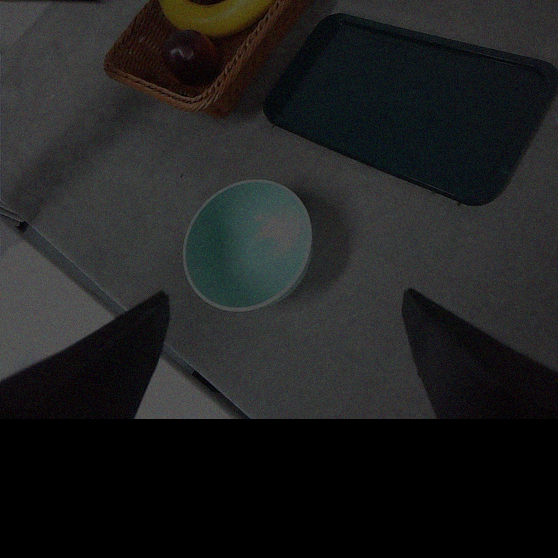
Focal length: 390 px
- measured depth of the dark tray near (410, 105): 0.404 m
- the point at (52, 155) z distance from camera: 0.541 m
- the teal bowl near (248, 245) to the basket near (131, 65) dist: 0.295 m
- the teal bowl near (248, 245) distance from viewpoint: 0.396 m
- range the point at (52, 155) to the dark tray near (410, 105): 0.468 m
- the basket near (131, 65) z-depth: 0.508 m
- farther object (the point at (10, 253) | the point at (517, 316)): the point at (10, 253)
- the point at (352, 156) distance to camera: 0.402 m
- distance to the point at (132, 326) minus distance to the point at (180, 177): -0.364 m
